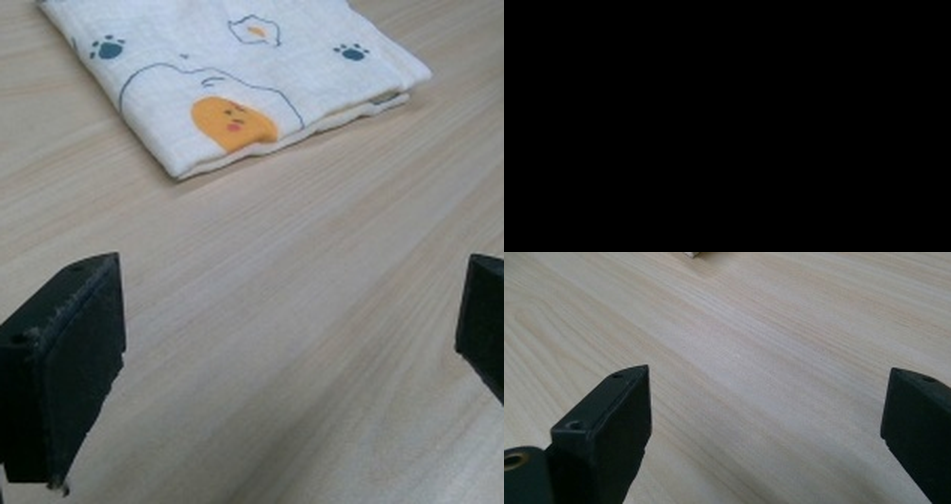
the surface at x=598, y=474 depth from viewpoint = 65 mm.
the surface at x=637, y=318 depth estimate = 180 mm.
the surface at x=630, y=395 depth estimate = 81 mm.
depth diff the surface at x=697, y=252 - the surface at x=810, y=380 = 55 mm.
